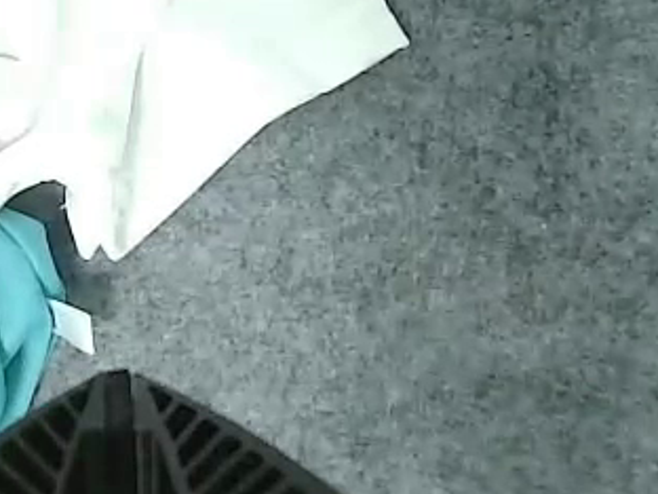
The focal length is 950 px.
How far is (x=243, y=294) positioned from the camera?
0.836 feet

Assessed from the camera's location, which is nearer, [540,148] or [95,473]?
[95,473]

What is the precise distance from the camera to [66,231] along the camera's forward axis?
246mm

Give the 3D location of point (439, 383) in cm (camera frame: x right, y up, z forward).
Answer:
(2.9, -3.7, 26.5)

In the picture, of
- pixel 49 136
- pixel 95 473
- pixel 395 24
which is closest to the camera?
pixel 95 473

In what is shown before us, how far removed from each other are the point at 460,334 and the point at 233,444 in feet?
0.516

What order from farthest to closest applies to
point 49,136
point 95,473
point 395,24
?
point 395,24 > point 49,136 > point 95,473

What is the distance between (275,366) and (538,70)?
104 millimetres

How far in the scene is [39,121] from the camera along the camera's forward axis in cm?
22.4

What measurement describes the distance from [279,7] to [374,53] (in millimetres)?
27

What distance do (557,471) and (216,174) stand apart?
0.123m

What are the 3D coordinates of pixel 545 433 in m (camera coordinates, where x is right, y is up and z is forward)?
(0.058, -0.050, 0.270)

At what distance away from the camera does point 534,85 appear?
0.846 feet

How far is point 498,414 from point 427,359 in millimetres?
25

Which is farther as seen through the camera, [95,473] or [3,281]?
[3,281]

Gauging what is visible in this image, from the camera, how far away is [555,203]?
0.860 ft

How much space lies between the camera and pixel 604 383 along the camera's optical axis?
0.270 meters

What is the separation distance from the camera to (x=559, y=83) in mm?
259

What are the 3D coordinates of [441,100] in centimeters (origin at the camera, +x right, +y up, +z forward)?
(2.9, 3.8, 25.6)

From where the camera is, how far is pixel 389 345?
0.262m

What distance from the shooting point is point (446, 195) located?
0.258 m

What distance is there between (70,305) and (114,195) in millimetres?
31

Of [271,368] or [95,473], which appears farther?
[271,368]
